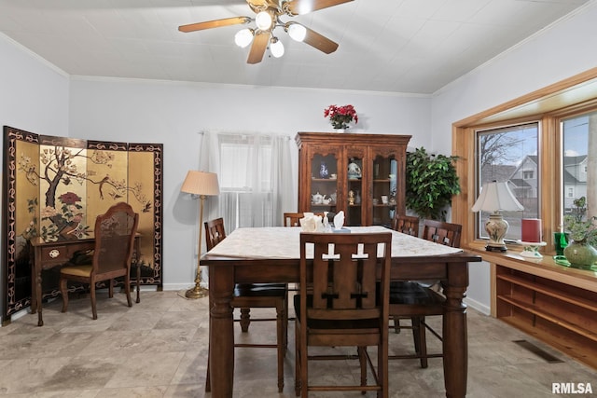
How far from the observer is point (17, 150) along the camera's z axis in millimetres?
2742

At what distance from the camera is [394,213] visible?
368 centimetres

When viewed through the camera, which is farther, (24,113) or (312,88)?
(312,88)

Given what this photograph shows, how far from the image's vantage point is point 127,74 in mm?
3451

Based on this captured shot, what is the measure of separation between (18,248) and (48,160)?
90 centimetres

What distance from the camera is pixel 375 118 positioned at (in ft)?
13.2

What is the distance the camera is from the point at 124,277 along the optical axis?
10.6 ft

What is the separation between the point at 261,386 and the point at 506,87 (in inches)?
129

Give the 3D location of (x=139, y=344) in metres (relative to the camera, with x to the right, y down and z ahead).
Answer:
(-1.25, 1.14, 2.34)

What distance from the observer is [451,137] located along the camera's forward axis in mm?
3656

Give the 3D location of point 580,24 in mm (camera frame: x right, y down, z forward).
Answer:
(2071, -1280, 2186)

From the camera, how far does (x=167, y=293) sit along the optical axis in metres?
3.57

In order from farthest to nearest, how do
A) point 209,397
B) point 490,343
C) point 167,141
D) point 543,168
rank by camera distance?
point 167,141, point 543,168, point 490,343, point 209,397

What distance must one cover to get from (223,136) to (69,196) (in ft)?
5.85

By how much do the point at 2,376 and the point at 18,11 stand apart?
8.61 ft

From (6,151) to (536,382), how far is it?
4457 millimetres

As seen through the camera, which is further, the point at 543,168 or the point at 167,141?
the point at 167,141

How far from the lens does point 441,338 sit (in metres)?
1.74

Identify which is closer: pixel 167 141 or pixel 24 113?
pixel 24 113

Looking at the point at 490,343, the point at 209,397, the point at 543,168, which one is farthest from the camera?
the point at 543,168

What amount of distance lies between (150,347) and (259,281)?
1436mm

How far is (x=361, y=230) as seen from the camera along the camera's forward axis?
2.70 metres

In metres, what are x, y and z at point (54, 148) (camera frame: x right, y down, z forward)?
(-2.54, -0.53, 3.11)
